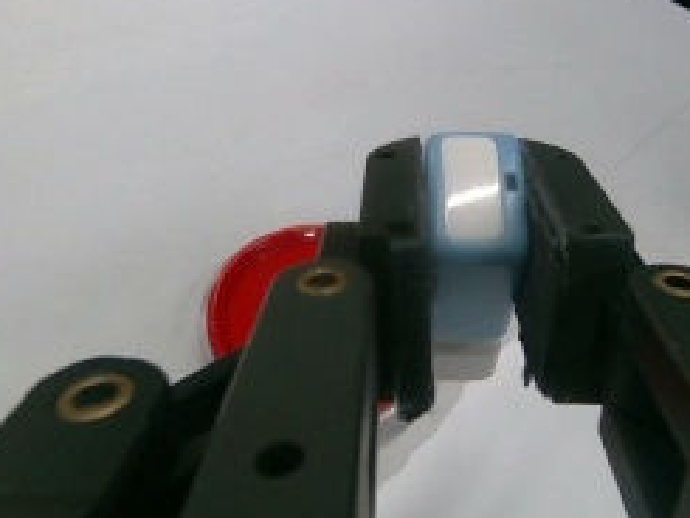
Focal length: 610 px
Input: Which is nearer to us in this shot, the point at (190, 150) or the point at (71, 311)?
Output: The point at (71, 311).
Input: Which is nearer to us in this shot, the point at (139, 240) or the point at (378, 220)?
Output: The point at (378, 220).
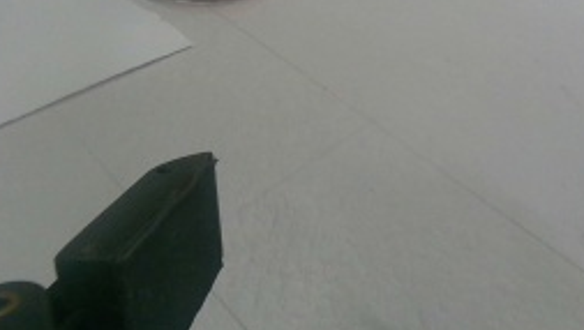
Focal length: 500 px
Input: Which is nearer to us in this shot, the point at (248, 317) or the point at (428, 12)?
Output: The point at (248, 317).
Input: Which is nearer to us in this shot, the point at (259, 167) or the point at (301, 287)?
Output: The point at (301, 287).
